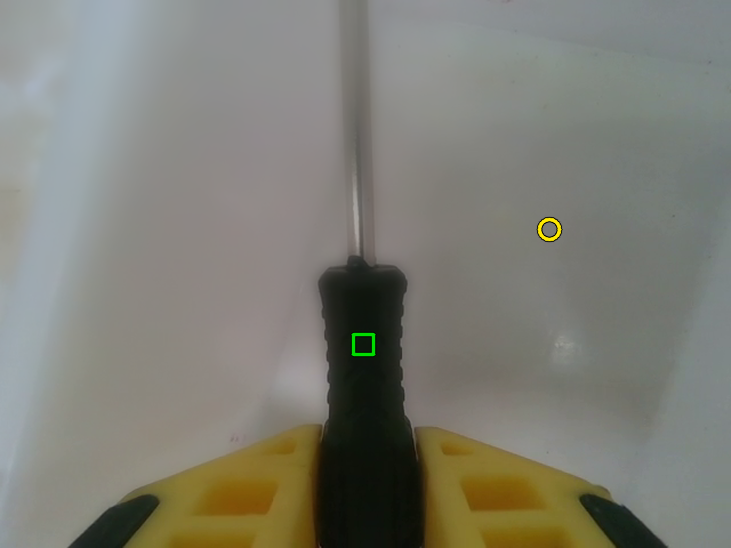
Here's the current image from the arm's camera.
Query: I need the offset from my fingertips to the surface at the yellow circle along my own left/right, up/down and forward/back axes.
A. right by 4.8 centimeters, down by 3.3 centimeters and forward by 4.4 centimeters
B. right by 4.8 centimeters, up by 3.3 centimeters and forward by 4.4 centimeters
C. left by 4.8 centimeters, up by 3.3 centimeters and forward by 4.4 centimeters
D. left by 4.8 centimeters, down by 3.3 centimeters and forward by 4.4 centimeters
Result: B
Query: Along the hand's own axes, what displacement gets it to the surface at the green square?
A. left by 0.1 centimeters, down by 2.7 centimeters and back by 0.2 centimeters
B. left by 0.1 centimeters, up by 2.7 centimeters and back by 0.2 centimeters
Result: B
